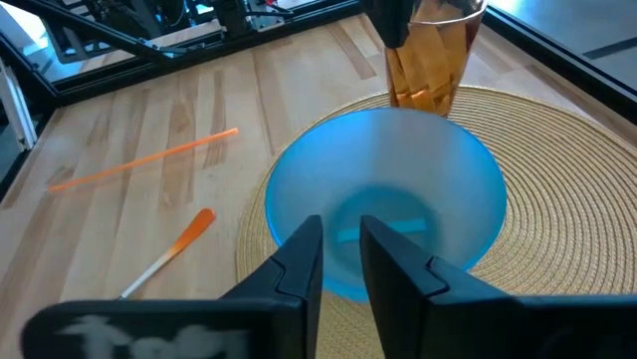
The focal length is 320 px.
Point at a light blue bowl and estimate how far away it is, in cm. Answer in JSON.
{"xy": [388, 164], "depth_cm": 31.2}
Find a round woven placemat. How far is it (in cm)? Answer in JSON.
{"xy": [562, 250], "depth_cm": 24.7}
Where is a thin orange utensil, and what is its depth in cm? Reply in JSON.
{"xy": [204, 218], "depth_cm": 33.9}
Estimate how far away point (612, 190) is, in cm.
26.8
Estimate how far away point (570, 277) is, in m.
0.233
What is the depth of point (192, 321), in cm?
3.4
